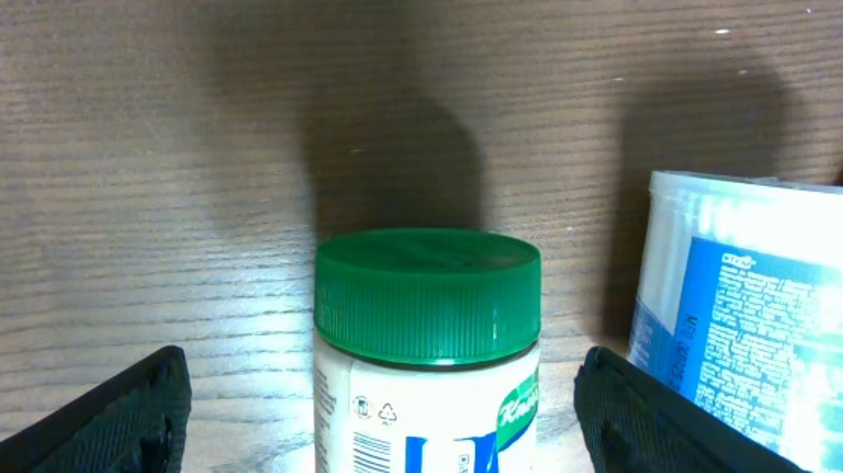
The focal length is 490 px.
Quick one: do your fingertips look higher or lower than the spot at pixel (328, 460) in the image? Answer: higher
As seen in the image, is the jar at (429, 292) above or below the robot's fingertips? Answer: above
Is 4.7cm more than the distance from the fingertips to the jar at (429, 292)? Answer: yes
